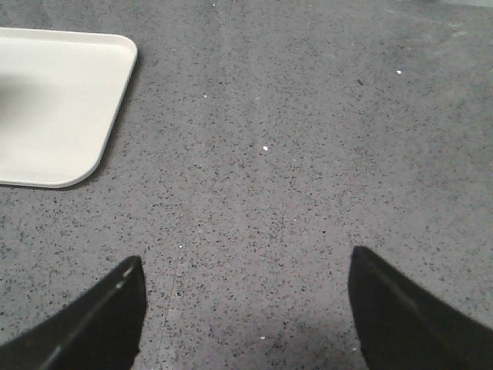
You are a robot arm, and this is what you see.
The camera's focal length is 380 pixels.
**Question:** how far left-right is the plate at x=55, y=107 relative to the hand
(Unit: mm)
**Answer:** left by 205

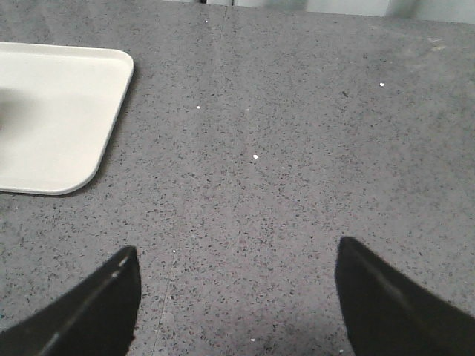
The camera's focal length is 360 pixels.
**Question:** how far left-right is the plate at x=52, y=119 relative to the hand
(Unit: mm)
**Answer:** left by 208

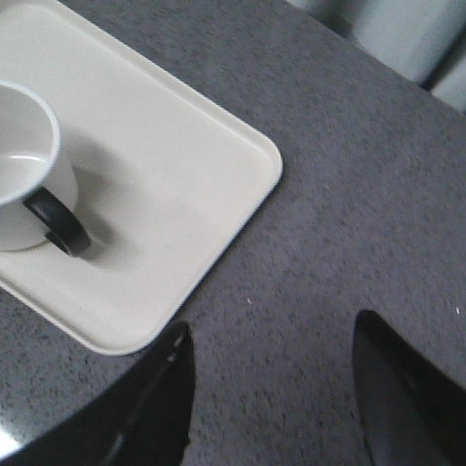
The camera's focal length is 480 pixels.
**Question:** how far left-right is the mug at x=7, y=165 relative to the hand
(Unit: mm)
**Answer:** left by 212

